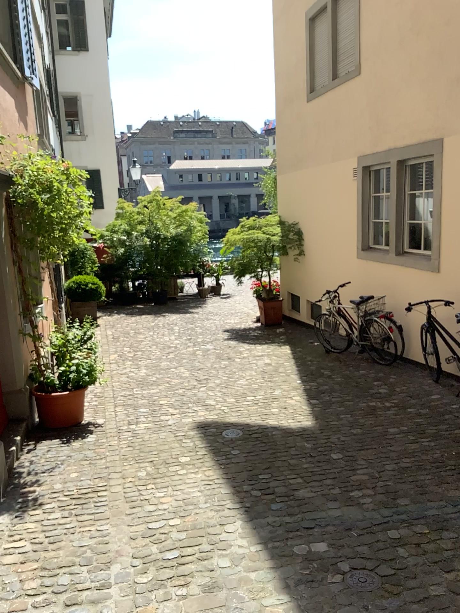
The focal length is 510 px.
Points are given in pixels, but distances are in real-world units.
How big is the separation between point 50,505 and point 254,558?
1496 millimetres

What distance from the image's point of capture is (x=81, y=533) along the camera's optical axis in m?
3.13

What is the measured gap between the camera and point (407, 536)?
2961mm

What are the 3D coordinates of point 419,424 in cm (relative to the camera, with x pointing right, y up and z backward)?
(171, -108, -464)

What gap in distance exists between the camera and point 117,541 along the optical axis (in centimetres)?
305

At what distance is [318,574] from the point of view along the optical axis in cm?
267

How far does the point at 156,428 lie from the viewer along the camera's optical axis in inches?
184

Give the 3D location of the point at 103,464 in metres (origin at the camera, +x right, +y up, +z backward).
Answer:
(-1.01, -1.26, -4.03)

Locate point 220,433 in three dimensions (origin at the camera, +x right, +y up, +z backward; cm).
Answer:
(-9, -115, -457)

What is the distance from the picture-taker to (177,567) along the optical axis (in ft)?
9.12

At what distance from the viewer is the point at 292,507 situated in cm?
334

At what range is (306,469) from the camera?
3.87 meters

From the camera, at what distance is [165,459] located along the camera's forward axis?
4.07 m

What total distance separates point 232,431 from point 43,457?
161cm
